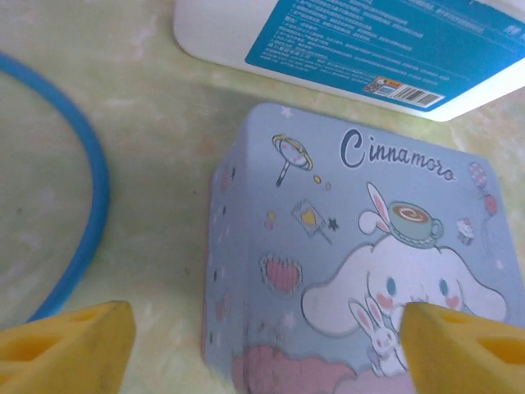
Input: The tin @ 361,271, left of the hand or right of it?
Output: right
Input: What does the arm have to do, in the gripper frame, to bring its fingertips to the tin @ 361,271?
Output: 0.043 m to the right, then 0.027 m down, then 0.042 m forward
